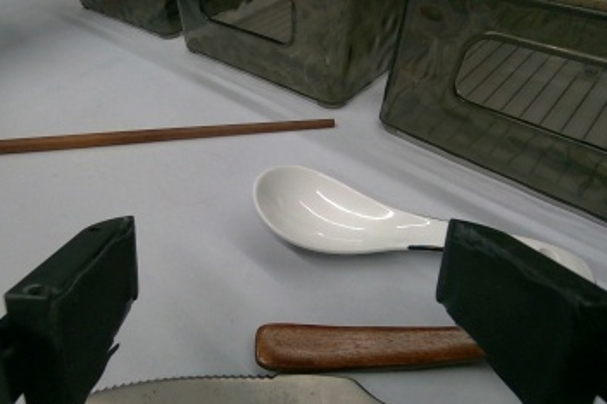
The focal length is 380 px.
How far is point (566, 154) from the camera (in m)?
0.155
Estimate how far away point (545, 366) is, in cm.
6.3
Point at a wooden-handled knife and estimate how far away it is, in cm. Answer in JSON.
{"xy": [366, 344], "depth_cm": 12.7}
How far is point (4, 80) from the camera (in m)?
0.298
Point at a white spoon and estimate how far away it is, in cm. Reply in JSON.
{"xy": [333, 211], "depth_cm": 16.5}
